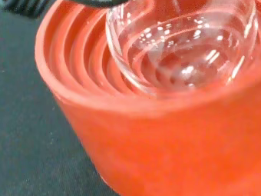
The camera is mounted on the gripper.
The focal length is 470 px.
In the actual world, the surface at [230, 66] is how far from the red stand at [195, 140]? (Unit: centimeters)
3.4 cm.
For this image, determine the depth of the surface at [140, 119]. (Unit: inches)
4.9 in.
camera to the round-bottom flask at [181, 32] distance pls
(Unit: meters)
0.152 m.
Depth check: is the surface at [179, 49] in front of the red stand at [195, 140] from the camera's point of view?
Nope.
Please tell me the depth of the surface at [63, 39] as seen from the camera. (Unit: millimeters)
162 mm.
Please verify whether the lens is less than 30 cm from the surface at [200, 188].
Yep.
